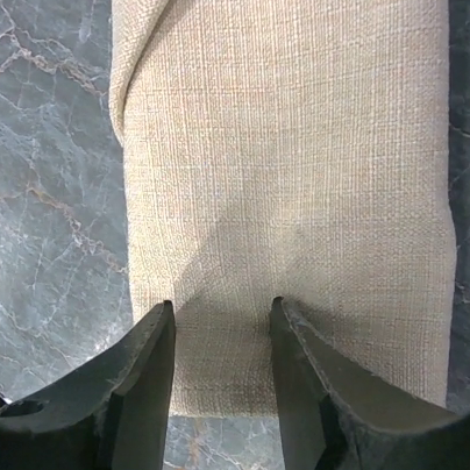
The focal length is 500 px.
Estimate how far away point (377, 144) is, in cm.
12.7
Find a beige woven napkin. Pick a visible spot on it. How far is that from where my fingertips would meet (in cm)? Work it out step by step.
Where the fingertips would meet: pixel (223, 313), depth ~ 15.0 cm
Beige woven napkin: pixel (280, 69), depth ~ 13.1 cm
Forward = object depth - fingertip depth = 13.1 - 15.0 = -1.9 cm
Right of the fingertips ~ 1.5 cm
Down from the fingertips ~ -6.6 cm
Distance = sqrt(forward**2 + right**2 + down**2) = sqrt((-1.9)**2 + 1.5**2 + (-6.6)**2) = 7.0 cm
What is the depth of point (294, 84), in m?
0.131
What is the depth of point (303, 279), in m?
0.140
